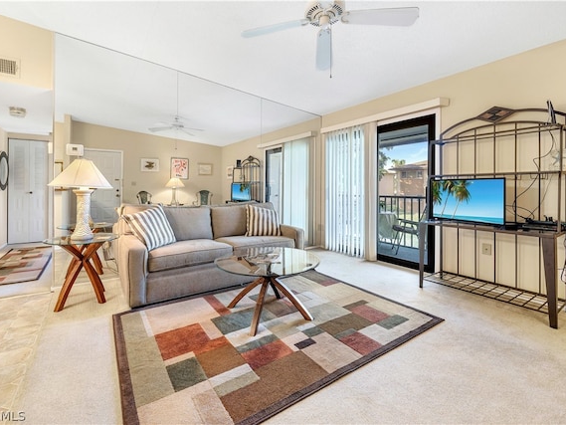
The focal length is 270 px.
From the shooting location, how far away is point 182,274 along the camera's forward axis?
2577 mm

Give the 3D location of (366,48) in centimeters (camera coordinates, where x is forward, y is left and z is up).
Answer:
(277, -85, 168)

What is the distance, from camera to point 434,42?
8.63 feet

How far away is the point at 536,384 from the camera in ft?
5.00

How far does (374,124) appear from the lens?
4091 mm

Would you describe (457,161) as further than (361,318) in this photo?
Yes

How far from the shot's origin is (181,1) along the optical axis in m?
2.16

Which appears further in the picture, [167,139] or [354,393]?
[167,139]

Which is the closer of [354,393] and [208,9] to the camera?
[354,393]

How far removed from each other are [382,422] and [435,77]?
365 cm

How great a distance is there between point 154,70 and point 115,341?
316 centimetres

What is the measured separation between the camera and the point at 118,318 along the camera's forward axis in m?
2.12

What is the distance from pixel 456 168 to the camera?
3.28 meters

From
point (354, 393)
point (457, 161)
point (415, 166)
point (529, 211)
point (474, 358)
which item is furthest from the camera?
point (415, 166)

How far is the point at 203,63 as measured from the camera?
10.5ft

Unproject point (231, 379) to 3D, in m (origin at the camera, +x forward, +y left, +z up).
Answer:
(1.47, 0.29, -0.93)

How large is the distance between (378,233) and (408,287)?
4.43ft

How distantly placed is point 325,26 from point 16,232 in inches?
216

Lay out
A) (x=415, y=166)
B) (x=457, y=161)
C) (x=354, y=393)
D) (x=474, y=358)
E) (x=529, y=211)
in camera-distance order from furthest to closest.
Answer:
(x=415, y=166) > (x=457, y=161) > (x=529, y=211) > (x=474, y=358) > (x=354, y=393)

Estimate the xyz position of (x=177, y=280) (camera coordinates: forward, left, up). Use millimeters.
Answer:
(2533, 1020, -652)

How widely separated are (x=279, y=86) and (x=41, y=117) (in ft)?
9.80

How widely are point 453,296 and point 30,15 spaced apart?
16.4ft

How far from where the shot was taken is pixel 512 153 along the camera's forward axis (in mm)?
2837
